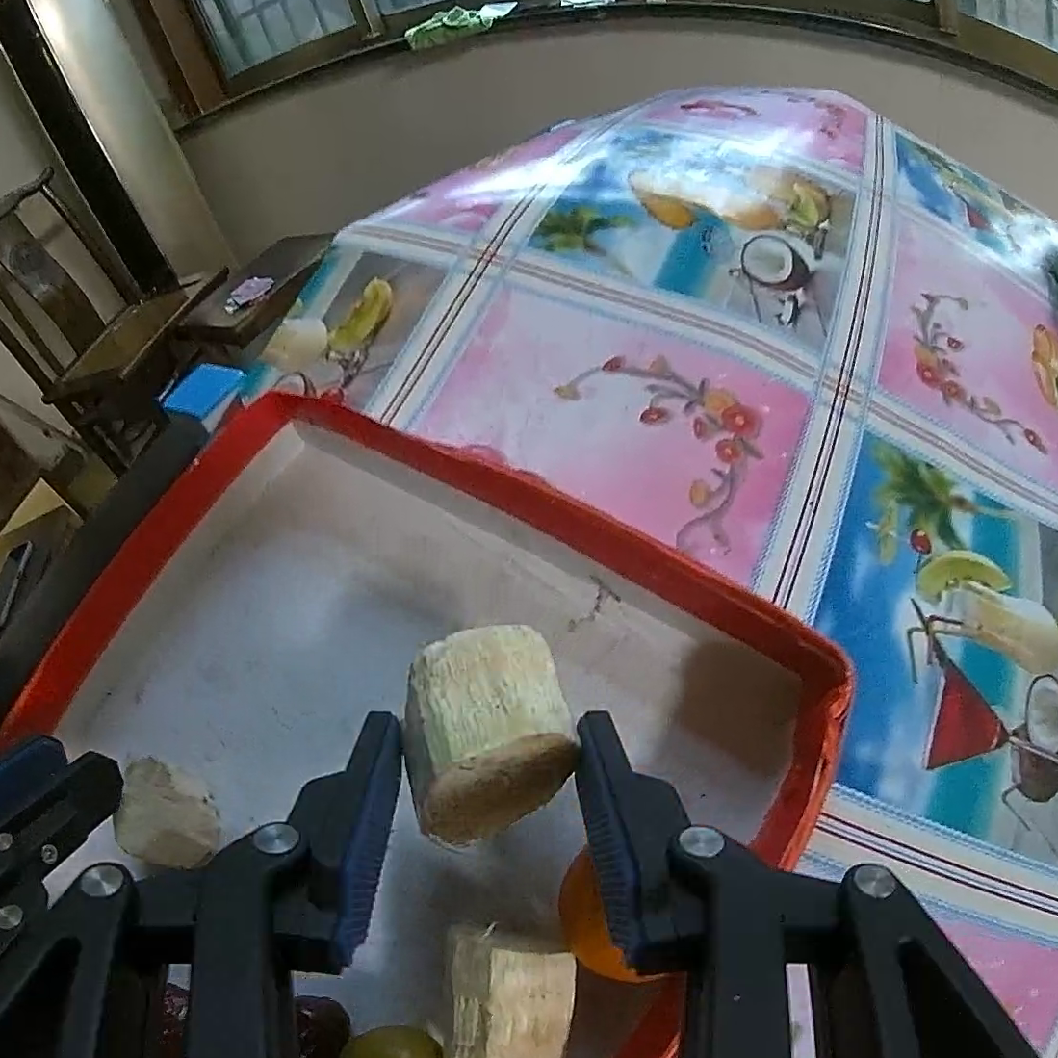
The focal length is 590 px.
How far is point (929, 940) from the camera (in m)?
0.049
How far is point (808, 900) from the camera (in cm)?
6.5
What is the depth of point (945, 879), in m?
0.097
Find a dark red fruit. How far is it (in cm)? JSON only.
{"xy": [322, 1018], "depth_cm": 10.2}
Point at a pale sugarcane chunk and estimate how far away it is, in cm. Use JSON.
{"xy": [488, 718], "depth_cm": 10.3}
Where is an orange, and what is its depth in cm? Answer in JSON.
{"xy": [584, 926], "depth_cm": 9.5}
